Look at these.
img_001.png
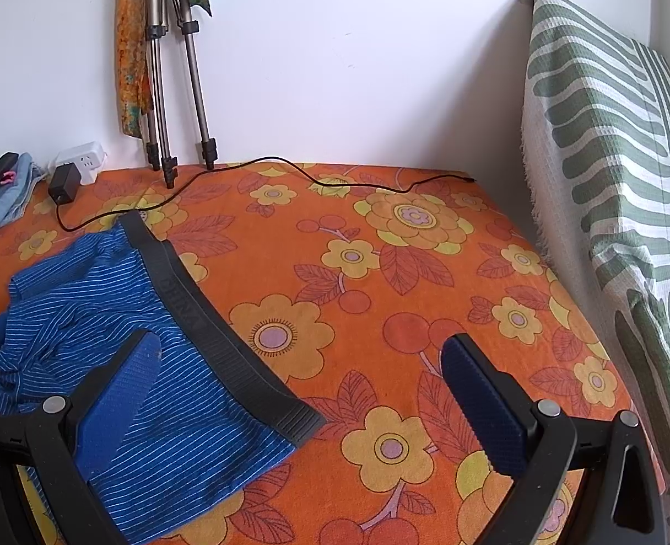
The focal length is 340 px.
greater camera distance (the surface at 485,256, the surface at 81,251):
The surface at 485,256
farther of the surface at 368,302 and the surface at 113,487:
The surface at 368,302
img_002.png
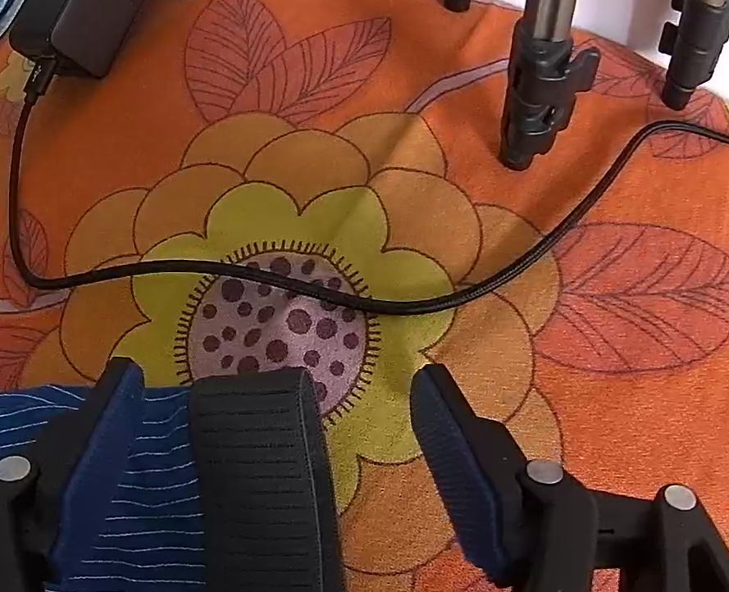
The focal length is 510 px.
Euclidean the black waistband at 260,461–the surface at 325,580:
0.03 meters
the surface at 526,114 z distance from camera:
0.13 meters
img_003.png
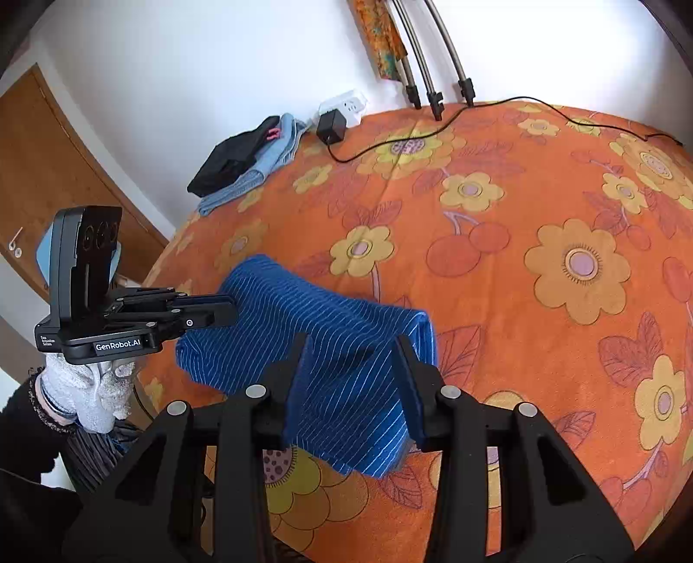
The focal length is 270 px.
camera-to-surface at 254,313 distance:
0.19 meters
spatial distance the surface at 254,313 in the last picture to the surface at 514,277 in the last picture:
0.20 meters
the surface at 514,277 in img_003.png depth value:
0.18 meters
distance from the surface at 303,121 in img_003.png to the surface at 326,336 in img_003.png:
0.60 meters
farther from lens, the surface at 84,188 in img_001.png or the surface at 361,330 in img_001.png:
The surface at 84,188 in img_001.png
